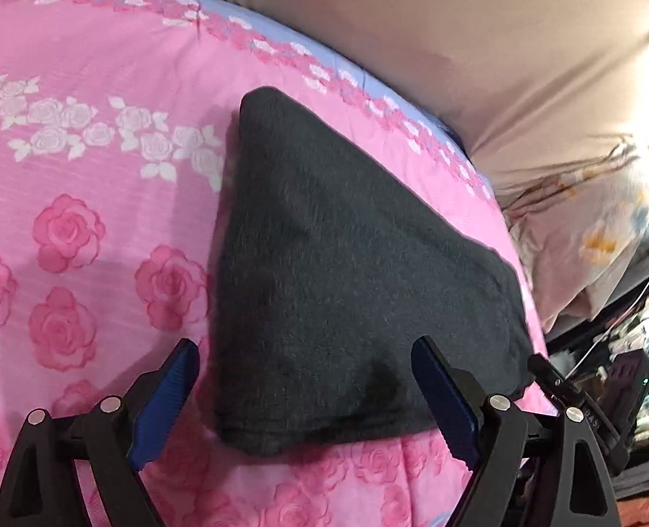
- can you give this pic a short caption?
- A folded dark cloth lies on a floral bedspread in front of a two-fingered gripper.
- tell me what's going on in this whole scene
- A two-jaw black gripper is open over a bed with a pink rose-patterned cover, and a folded dark grey cloth lies in front of it. Beige fabric is bunched up along the upper right, with a lighter patterned fabric below it. There's some clutter and a thin white cable at the right edge.
- Tell me the distance from the viewpoint to point (295, 265).
- approximately 5.1 inches
- Which is nearer to us in this shot, point (459, 477) or the pink rose-print bed at (65, 239)?
- the pink rose-print bed at (65, 239)
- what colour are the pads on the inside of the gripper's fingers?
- They're dark blue.
- How far back from the lens is point (348, 131)?
- approximately 12.2 inches
